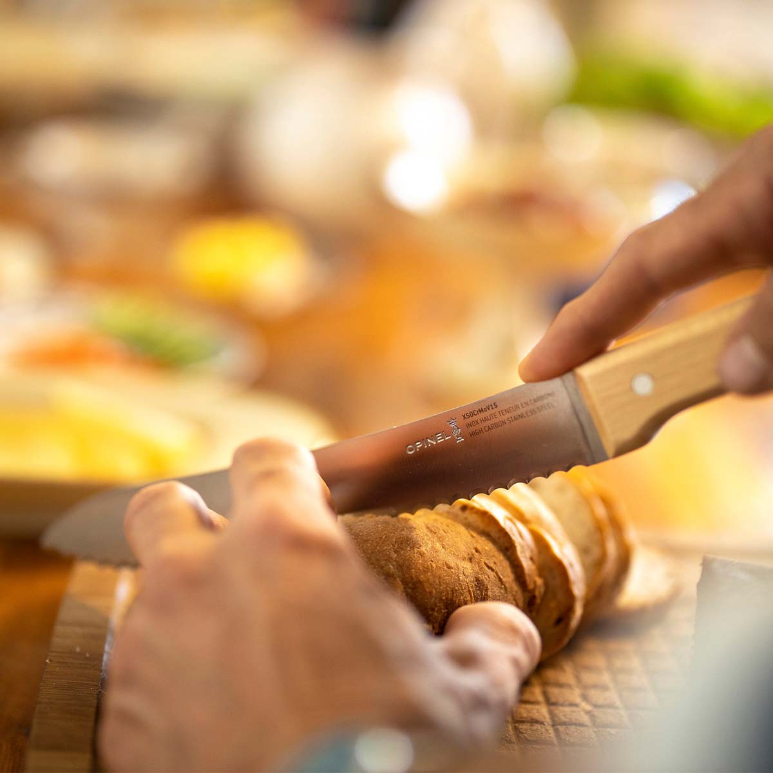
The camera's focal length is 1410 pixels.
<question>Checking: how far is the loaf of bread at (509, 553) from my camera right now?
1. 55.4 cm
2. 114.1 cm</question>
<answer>1. 55.4 cm</answer>
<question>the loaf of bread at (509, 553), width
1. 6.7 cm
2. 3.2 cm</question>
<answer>1. 6.7 cm</answer>
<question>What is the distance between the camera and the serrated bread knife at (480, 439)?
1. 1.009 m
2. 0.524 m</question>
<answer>2. 0.524 m</answer>
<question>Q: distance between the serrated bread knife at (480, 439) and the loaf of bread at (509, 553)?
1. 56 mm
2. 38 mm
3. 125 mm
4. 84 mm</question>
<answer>1. 56 mm</answer>
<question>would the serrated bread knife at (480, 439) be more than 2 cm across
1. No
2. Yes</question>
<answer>2. Yes</answer>
